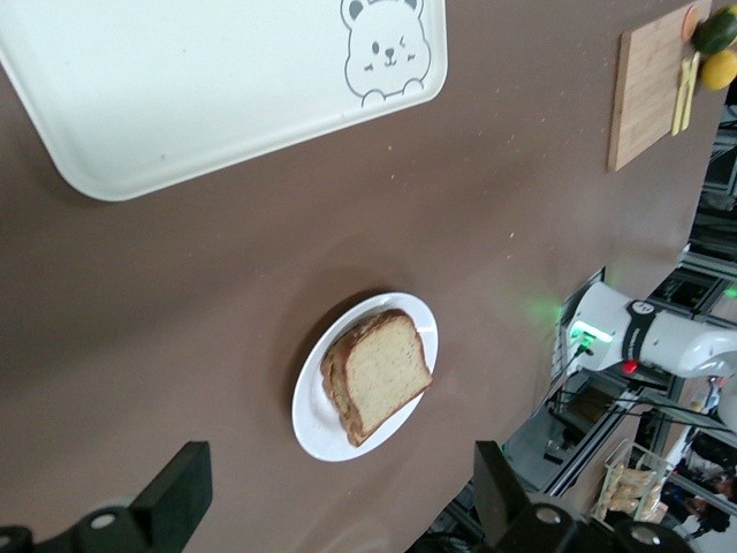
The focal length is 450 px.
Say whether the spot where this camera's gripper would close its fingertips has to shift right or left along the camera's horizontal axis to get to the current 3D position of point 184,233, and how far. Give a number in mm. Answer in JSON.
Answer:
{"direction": "left", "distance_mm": 145}

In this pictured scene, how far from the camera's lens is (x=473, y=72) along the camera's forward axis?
1.724ft

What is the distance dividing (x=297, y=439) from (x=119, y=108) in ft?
1.187

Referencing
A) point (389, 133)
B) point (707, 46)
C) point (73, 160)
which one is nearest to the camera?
point (73, 160)

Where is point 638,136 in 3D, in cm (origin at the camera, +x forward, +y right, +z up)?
(86.0, 51.8, 28.2)

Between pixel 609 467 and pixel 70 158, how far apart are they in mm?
1927

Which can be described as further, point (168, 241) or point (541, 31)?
point (541, 31)

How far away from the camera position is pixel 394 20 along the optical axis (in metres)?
0.431

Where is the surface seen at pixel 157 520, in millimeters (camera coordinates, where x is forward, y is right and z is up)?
(114, -56, -62)

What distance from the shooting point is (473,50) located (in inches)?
20.21

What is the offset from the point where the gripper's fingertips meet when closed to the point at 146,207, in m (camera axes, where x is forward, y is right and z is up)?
(0.178, -0.164, 0.119)

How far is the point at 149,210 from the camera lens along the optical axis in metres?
0.345

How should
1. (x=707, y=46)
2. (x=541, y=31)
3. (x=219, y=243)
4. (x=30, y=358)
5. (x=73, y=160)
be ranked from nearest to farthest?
(x=73, y=160), (x=30, y=358), (x=219, y=243), (x=541, y=31), (x=707, y=46)

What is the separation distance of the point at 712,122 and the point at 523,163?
873 millimetres

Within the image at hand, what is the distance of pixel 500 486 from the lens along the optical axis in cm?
11.8

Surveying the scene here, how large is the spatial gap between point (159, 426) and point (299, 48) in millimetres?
361

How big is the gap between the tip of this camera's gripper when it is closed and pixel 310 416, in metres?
0.369

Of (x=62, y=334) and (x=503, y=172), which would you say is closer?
(x=62, y=334)

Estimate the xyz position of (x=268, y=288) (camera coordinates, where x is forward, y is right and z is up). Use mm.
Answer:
(439, -102, -7)

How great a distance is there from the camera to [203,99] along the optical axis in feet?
1.127

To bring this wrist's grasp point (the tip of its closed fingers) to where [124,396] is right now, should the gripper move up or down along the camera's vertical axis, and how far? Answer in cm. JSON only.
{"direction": "down", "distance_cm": 3.7}

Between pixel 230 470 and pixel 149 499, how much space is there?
0.408 meters

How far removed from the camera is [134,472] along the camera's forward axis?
16.07 inches

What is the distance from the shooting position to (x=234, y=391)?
0.452 m

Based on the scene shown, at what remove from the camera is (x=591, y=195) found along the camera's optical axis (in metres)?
0.835

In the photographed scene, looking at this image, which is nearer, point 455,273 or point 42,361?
point 42,361
